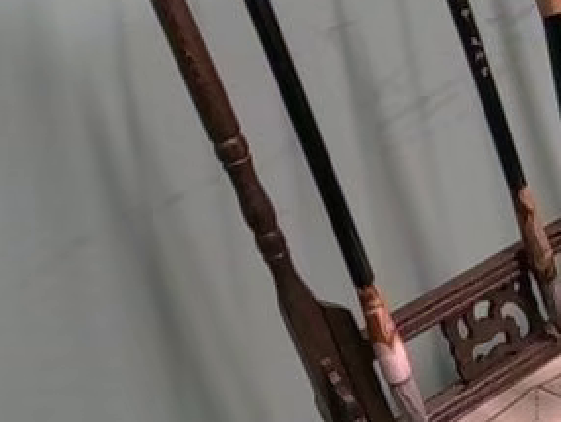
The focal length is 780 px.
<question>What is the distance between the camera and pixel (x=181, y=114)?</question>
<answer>38.0 centimeters</answer>
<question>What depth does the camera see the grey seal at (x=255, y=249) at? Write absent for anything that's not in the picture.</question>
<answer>absent</answer>
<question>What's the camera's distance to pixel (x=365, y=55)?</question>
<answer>40.8 centimeters</answer>
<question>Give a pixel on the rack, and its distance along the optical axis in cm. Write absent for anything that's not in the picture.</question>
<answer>(x=306, y=330), 28.2 centimeters</answer>
